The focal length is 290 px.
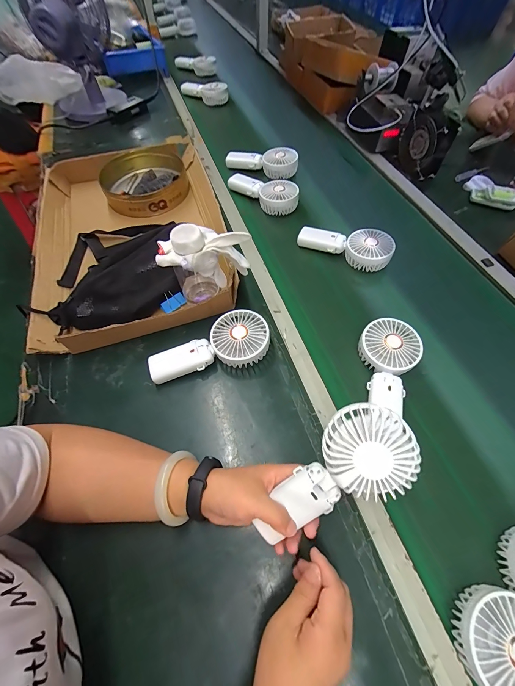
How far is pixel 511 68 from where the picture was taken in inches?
31.87

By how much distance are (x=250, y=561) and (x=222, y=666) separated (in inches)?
3.36

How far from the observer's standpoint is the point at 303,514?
28.8 centimetres

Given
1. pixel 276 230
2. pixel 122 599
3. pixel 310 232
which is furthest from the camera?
pixel 276 230

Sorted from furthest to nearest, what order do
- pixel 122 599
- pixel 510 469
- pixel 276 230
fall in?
pixel 276 230 → pixel 510 469 → pixel 122 599

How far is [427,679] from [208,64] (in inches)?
62.98

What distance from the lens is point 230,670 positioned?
279mm

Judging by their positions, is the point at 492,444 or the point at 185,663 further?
the point at 492,444

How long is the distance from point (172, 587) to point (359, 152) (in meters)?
1.03

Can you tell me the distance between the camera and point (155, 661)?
28.5 centimetres

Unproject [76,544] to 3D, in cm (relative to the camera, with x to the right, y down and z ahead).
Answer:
(-21.3, 23.7, 34.2)

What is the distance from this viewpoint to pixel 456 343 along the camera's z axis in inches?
18.97

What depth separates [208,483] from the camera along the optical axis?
31.0 centimetres

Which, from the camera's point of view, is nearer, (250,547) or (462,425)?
(250,547)

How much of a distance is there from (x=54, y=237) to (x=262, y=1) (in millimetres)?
1363

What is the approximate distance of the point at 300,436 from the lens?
1.300 feet

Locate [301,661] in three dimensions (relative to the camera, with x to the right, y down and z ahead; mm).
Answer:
(35, 253, 231)

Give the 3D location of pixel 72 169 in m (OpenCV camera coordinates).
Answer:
(-0.413, -0.387, 0.646)

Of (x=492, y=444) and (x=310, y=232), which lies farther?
(x=310, y=232)

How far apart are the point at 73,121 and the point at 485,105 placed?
3.927 ft

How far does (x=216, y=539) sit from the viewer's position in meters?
0.34

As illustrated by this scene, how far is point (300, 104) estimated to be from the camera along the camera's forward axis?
1.05m

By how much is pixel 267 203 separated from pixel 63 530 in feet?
2.14
